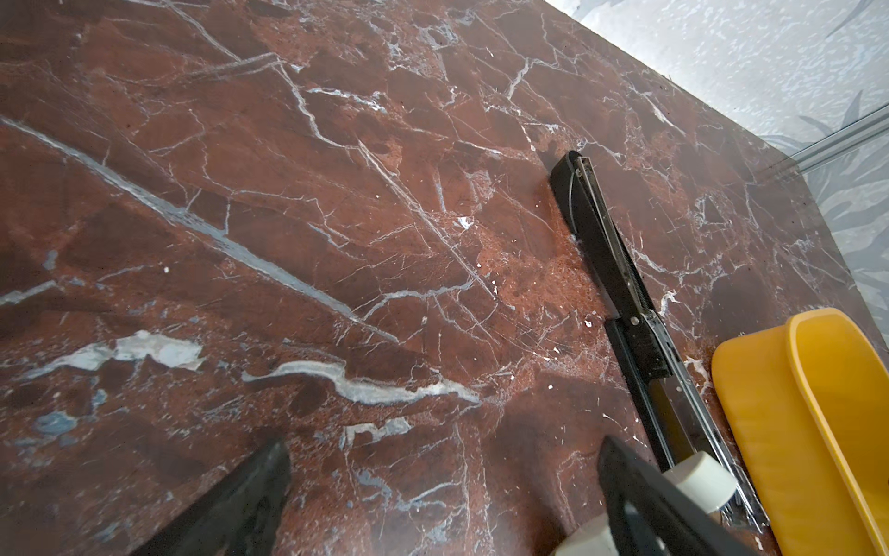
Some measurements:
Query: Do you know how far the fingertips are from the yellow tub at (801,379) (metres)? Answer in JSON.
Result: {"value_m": 0.284}
